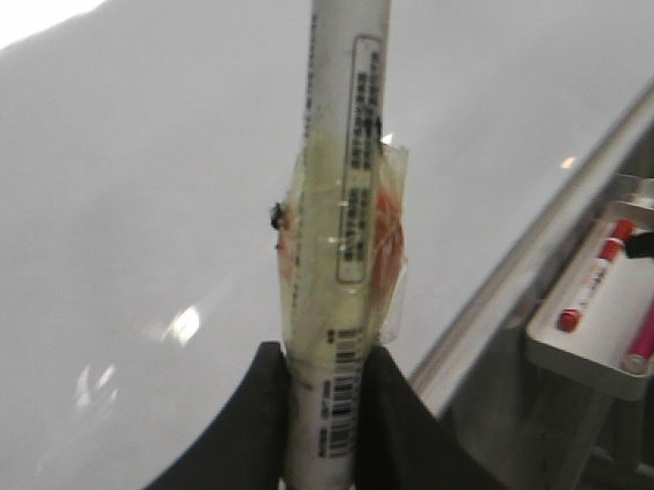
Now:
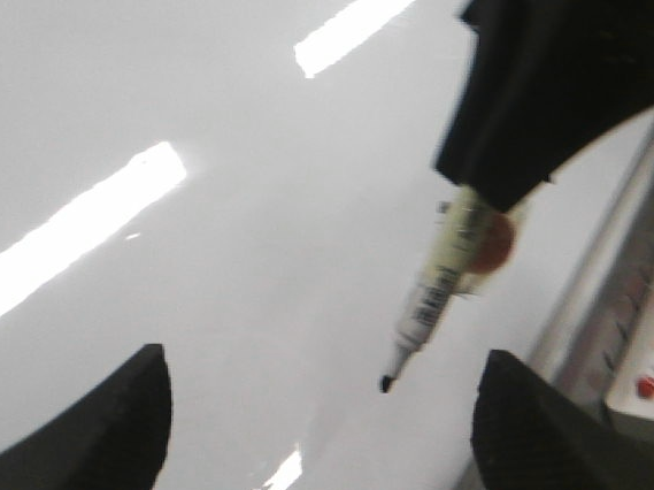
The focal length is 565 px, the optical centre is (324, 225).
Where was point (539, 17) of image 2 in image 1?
moved
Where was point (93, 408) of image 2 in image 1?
on the gripper
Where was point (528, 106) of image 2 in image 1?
moved
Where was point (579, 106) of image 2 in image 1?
moved
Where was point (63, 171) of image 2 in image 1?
out of view
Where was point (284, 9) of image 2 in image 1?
out of view
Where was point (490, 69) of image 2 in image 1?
moved
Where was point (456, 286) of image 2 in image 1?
moved
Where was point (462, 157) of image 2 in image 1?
moved
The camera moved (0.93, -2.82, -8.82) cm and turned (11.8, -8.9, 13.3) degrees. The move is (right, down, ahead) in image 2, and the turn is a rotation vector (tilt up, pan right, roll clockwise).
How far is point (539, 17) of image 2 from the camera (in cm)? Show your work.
Match in image 1: it moved, so can't triangulate
Depth by eye ≈ 18.6 cm
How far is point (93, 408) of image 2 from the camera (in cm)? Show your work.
Match in image 1: it moves with the camera, so can't triangulate
Depth by eye ≈ 8.4 cm
